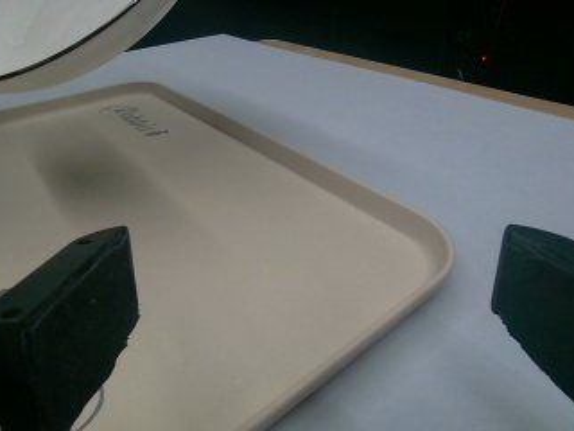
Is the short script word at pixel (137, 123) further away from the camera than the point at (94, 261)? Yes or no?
yes
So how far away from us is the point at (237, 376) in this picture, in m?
Somewhere near 0.143 m.
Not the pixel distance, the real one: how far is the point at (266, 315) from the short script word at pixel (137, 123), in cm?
Straight line: 24.5 cm.
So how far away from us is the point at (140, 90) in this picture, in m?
About 0.403 m from the camera.
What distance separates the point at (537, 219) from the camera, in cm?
The depth is 22.0 cm.
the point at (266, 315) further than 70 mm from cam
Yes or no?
yes
